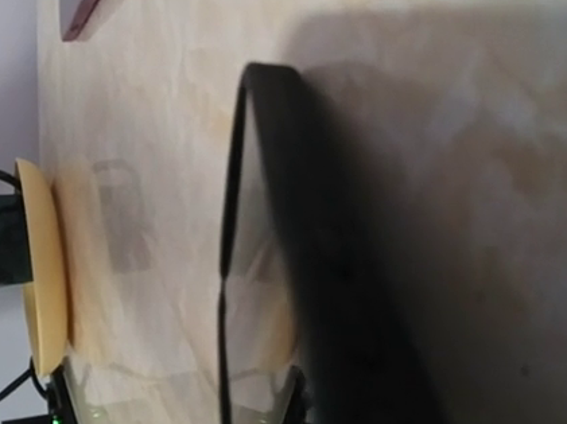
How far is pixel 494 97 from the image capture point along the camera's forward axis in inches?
3.80

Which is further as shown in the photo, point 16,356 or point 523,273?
point 16,356

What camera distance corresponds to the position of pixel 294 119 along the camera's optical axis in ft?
0.402

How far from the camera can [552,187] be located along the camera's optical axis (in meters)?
0.088

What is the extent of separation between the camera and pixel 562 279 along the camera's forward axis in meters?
0.089

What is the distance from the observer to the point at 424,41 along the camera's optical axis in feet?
0.358

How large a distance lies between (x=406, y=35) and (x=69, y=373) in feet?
1.911

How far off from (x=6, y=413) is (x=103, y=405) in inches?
16.74

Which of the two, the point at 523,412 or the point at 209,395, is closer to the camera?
the point at 523,412

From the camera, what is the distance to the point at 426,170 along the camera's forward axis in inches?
4.45

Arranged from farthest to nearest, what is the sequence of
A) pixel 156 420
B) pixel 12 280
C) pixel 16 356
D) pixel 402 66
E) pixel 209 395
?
1. pixel 16 356
2. pixel 12 280
3. pixel 156 420
4. pixel 209 395
5. pixel 402 66

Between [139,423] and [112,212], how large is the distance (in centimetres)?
11.2

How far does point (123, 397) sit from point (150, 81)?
20.0 centimetres

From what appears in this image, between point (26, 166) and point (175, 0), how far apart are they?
37.7 cm

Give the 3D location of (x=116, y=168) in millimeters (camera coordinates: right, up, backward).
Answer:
(-83, 21, -334)

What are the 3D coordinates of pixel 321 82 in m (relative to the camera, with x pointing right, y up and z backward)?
(0.008, 0.027, -0.142)

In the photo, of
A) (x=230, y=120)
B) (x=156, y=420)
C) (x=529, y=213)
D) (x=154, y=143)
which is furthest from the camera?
(x=156, y=420)

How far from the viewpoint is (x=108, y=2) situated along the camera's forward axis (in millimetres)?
321

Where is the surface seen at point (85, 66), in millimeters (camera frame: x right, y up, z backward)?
(-117, 86, -391)

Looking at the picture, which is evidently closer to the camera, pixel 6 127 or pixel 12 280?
pixel 12 280

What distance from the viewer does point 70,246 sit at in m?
0.517

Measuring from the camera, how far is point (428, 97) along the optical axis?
4.34 inches

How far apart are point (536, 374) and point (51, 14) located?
51.5cm
